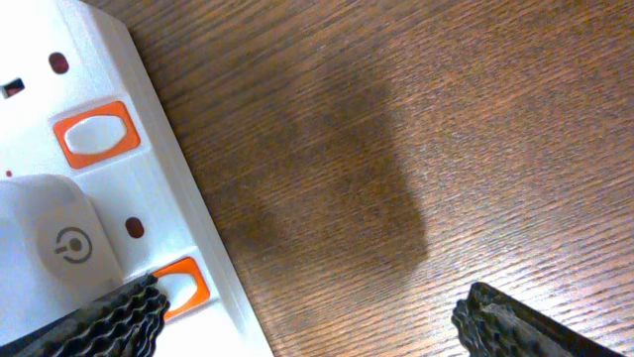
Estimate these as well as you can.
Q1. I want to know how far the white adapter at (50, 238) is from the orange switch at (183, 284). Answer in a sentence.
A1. The actual distance between the white adapter at (50, 238) and the orange switch at (183, 284) is close to 40 mm.

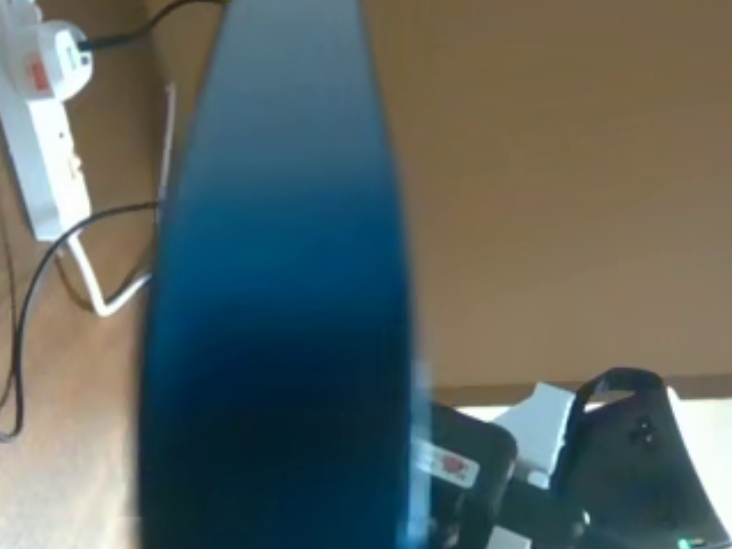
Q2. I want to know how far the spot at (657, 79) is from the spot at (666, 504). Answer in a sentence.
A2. The actual distance between the spot at (657, 79) and the spot at (666, 504) is close to 693 mm.

